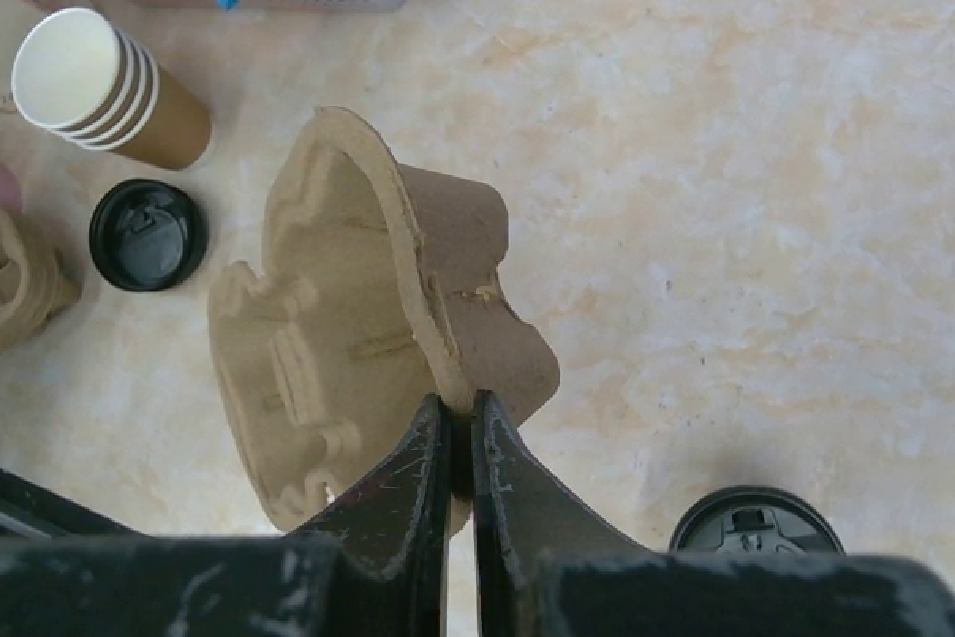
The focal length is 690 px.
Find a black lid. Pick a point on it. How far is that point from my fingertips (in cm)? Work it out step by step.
Where the fingertips would meet: pixel (466, 404), depth: about 14.9 cm
Black lid: pixel (146, 229), depth: about 56.1 cm
Forward = object depth - fingertip depth = 56.1 - 14.9 = 41.2 cm
Right of the fingertips: about -27.5 cm
Down from the fingertips: about -8.6 cm
Total distance = sqrt(forward^2 + right^2 + down^2) = sqrt(41.2^2 + (-27.5)^2 + (-8.6)^2) = 50.3 cm
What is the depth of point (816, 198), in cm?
45.6
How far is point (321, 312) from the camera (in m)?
0.184
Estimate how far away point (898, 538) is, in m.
0.416
